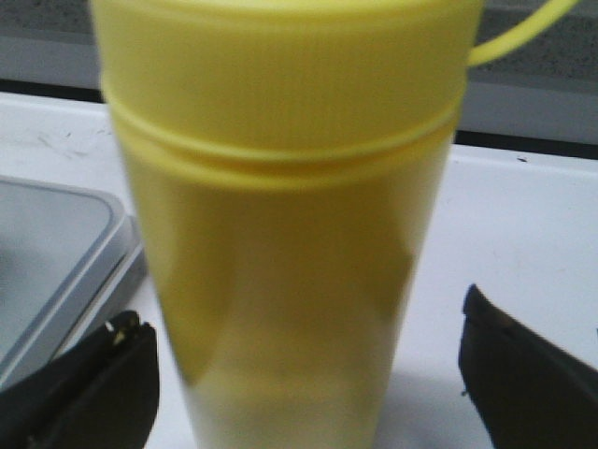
To be level with the scale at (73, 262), the gripper must still advance three inches.
With the gripper as reference, the scale sits to the left.
